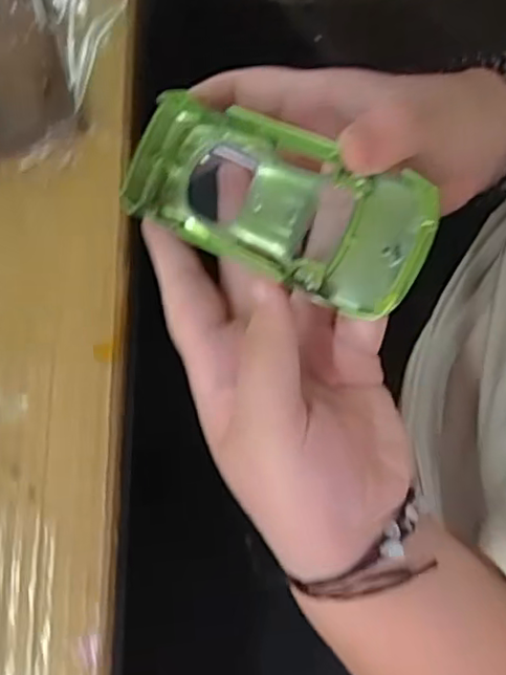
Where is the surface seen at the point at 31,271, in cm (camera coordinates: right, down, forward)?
(-9.6, -2.8, 29.6)

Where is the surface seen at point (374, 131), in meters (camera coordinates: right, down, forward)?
(0.043, -0.072, 0.233)

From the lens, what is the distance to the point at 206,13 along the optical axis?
0.47 metres

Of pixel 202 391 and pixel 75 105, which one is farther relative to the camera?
pixel 75 105

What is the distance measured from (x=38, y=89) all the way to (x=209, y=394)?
6.36 inches

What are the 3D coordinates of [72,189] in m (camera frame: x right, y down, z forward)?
(-0.080, -0.066, 0.301)

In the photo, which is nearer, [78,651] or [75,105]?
[78,651]

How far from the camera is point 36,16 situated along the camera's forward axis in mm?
311

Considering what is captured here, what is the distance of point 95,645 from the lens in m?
0.27

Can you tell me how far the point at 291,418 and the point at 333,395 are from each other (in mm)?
37

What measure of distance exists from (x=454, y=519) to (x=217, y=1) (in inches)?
14.66

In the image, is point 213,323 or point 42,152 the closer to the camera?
point 213,323

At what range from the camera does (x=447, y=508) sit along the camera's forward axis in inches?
13.96

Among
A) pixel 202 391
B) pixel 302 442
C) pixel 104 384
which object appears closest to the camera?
pixel 302 442

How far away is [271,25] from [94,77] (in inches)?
9.06

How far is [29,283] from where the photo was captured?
0.967 ft

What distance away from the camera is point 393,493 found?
267 mm

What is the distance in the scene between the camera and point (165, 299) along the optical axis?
0.27 metres

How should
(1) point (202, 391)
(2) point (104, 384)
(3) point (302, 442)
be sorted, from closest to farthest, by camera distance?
(3) point (302, 442), (1) point (202, 391), (2) point (104, 384)

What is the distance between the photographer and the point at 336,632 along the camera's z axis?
28.2 centimetres

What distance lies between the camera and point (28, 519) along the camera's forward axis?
0.899 ft

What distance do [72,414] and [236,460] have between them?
8.1 centimetres
